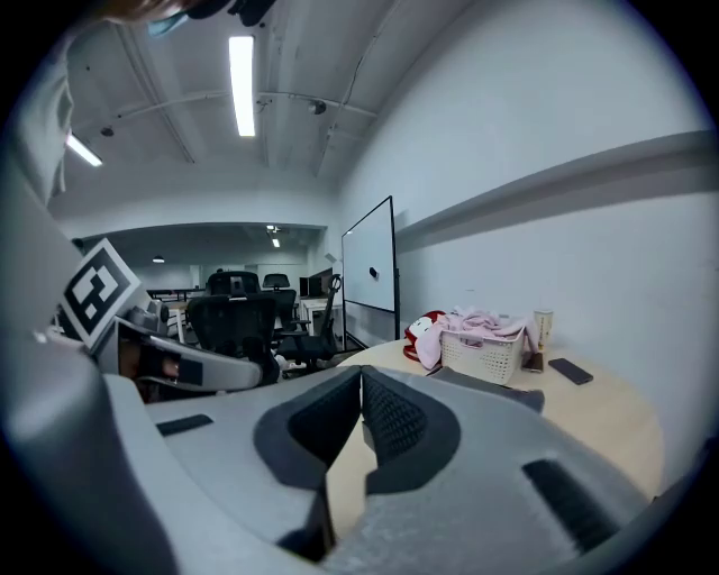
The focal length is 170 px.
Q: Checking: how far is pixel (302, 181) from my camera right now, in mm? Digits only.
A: 2761
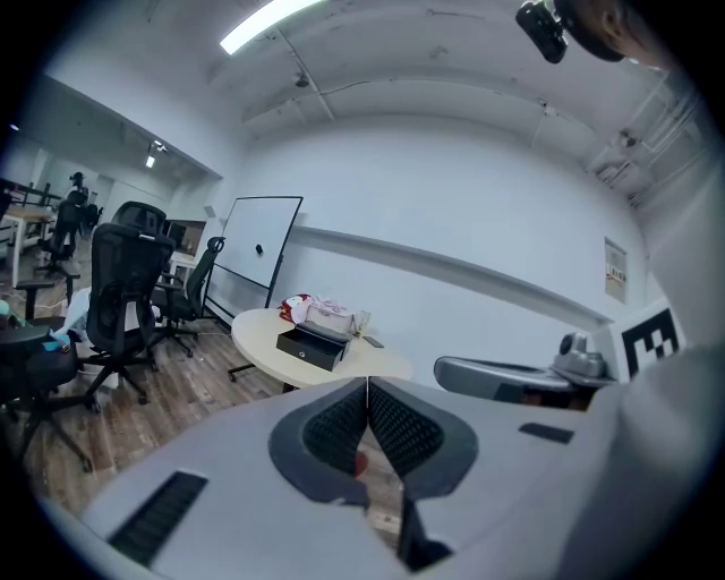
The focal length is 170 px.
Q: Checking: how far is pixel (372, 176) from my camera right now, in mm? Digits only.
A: 1371
